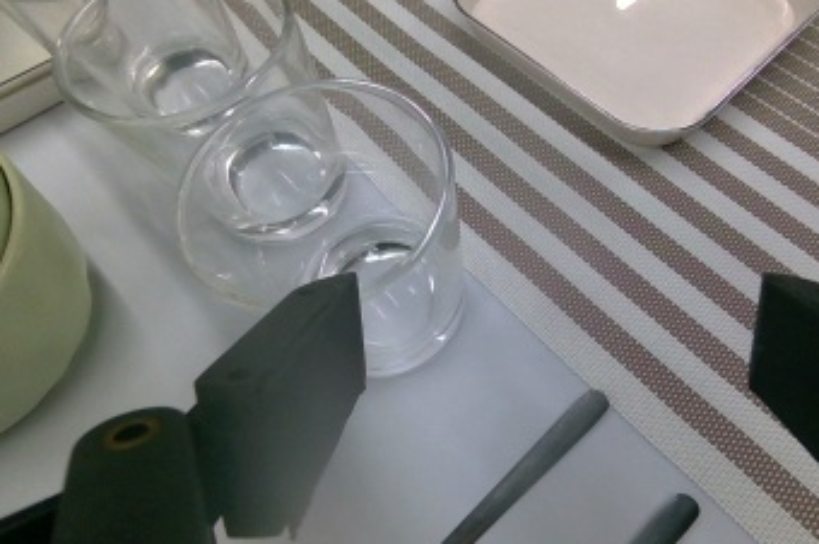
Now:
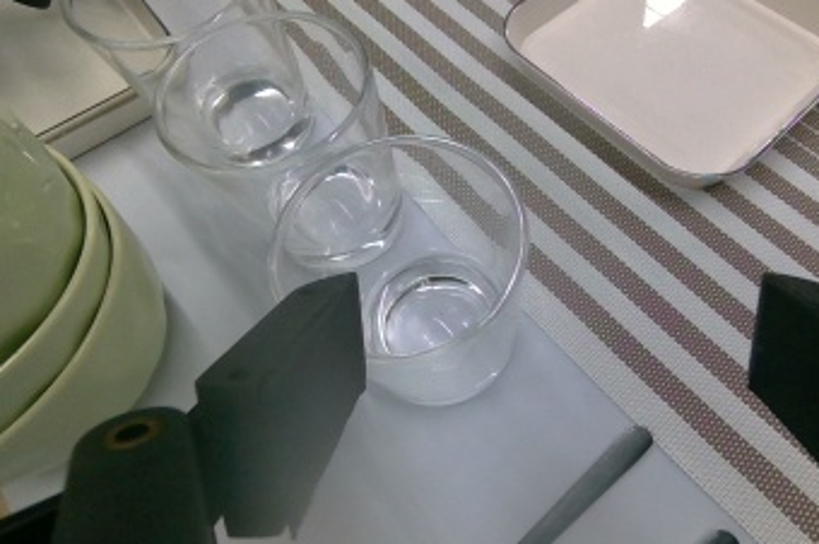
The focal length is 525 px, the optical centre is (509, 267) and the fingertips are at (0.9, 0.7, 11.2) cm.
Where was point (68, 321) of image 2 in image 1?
out of view
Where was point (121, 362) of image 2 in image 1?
[26, 336]
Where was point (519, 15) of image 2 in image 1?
out of view
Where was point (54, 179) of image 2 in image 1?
out of view
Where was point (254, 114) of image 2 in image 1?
[191, 84]
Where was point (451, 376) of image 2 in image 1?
[401, 345]
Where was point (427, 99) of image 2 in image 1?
[374, 65]
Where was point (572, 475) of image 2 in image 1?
[526, 442]
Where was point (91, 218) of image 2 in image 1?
out of view
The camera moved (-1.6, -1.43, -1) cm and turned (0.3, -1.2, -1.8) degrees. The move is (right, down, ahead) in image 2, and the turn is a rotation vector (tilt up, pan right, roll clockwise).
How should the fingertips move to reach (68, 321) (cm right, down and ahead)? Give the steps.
Same point in image 1: out of view, so can't triangulate
Depth by eye ≈ 15.1 cm
Right of the camera = (x − centre x) × depth / focal length = (68 − 509) × 15.1 / 525 = -12.7 cm
Down from the camera = (y − centre y) × depth / focal length = (321 − 267) × 15.1 / 525 = 1.6 cm
From the fingertips = (right, down, depth) − fingertips = (-12.7, 1.6, 15.1) − (0.9, 0.7, 11.2) = (-13.6, 0.9, 3.9) cm
Is that point where the fingertips would close? no
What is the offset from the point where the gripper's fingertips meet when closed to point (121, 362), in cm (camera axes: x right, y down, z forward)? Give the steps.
Same point in image 1: (26, 336)
Lens distortion: small
With the camera's turn undone = (26, 336) rotated by (-0.3, 1.2, 1.8) degrees = (44, 323)
Disparity in x = 44 − 121 = -77 px
Pixels from centre = 44 − 509 = -465 px
Depth = (focal length × move right − pixels from centre × move ahead) / disparity = (525 × (-1.6) − (-465) × (-1)) / (-77) = (-840 − 465) / (-77) = -1305 / (-77) = 16.9 cm
Right of the camera = (x − centre x) × depth / focal length = (121 − 509) × 16.9 / 525 = -12.5 cm
Down from the camera = (y − centre y) × depth / focal length = (362 − 267) × 16.9 / 525 = 3.1 cm
From the fingertips = (right, down, depth) − fingertips = (-12.5, 3.1, 16.9) − (0.9, 0.7, 11.2) = (-13.4, 2.4, 5.7) cm
Is that point where the fingertips would close? no
